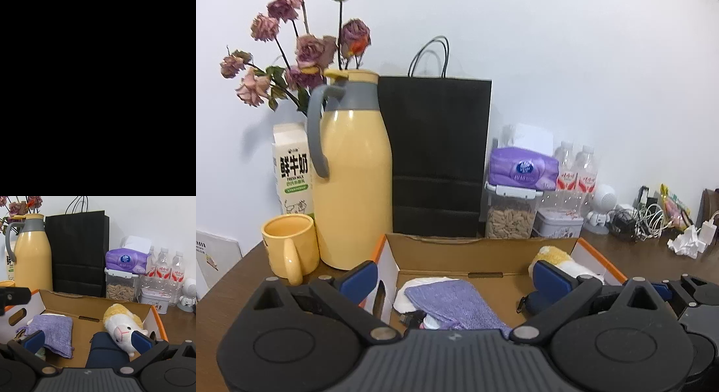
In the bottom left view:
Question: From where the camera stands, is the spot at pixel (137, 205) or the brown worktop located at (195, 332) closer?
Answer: the brown worktop located at (195, 332)

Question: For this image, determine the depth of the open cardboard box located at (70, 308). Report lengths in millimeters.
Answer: 370 millimeters

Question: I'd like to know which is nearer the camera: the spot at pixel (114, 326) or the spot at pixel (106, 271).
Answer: the spot at pixel (114, 326)

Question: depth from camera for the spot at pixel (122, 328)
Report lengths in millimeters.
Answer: 202 millimeters

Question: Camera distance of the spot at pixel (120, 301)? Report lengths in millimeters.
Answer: 331 millimeters

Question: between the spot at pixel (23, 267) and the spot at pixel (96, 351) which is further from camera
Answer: the spot at pixel (23, 267)

